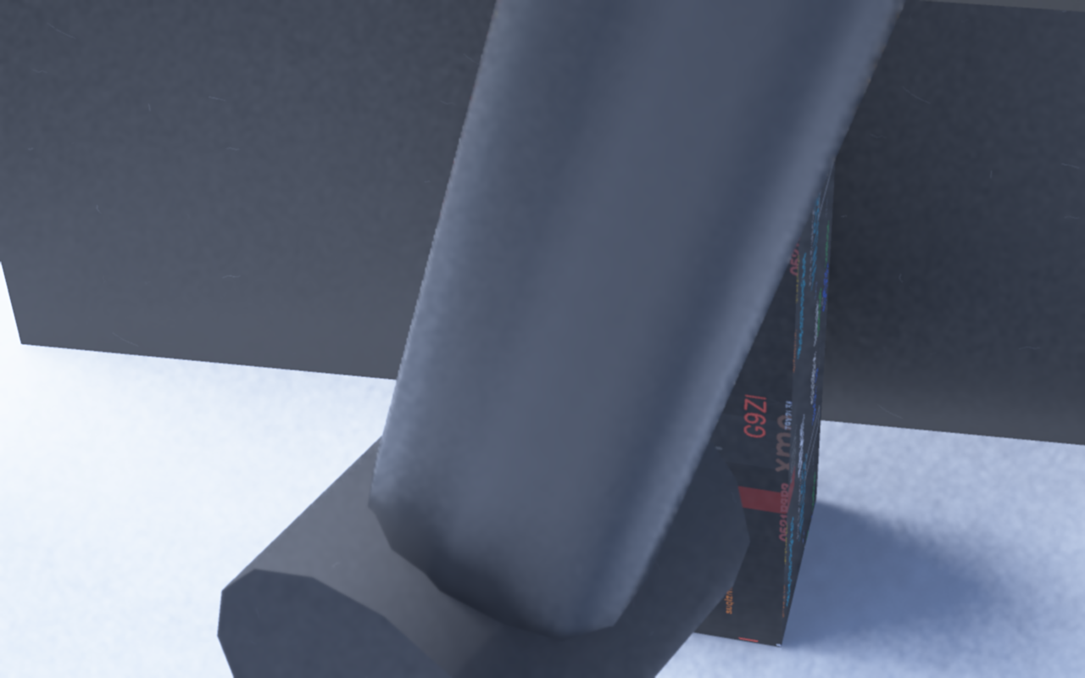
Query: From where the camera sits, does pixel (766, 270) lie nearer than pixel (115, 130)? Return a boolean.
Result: true
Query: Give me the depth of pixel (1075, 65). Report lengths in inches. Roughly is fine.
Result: 28 inches, roughly.
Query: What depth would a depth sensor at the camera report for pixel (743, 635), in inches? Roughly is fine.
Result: Somewhere near 30 inches.
